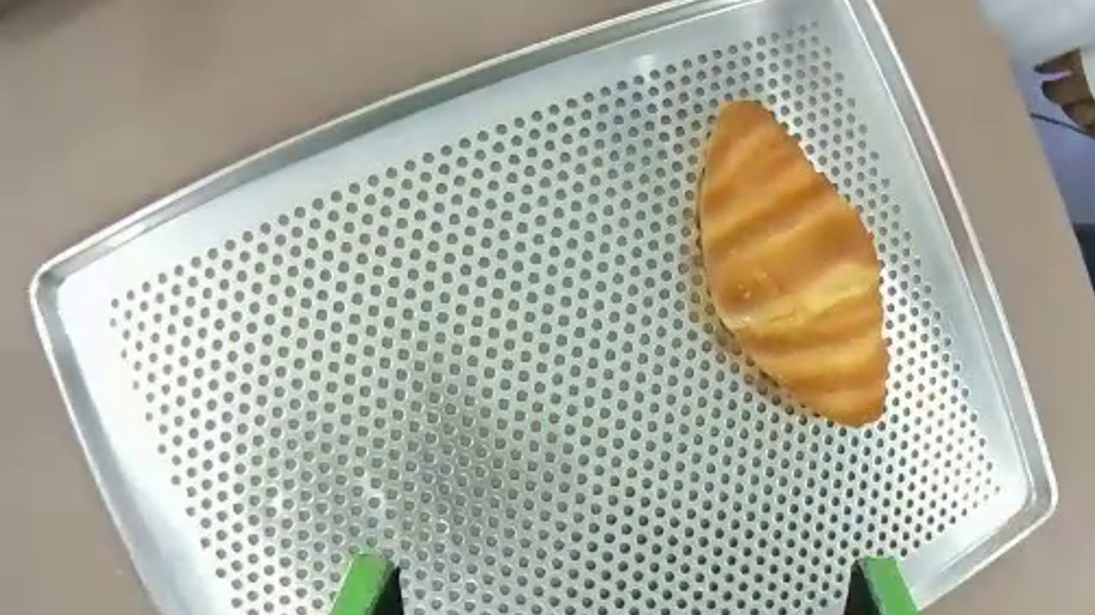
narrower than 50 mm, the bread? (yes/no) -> no
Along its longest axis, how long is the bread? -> I make the bread about 120 mm.
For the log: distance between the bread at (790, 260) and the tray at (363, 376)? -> Approximately 175 mm.
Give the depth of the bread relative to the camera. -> Approximately 301 mm.
